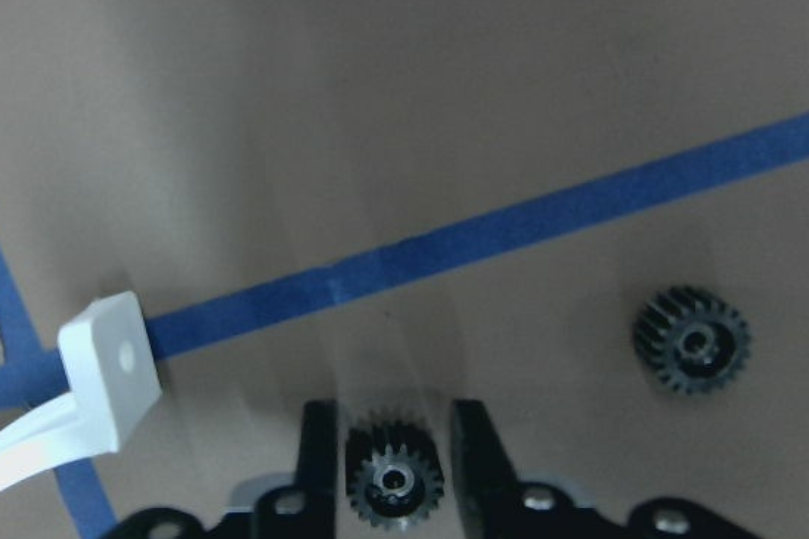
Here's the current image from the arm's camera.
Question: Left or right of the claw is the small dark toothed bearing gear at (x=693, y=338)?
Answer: Should be right.

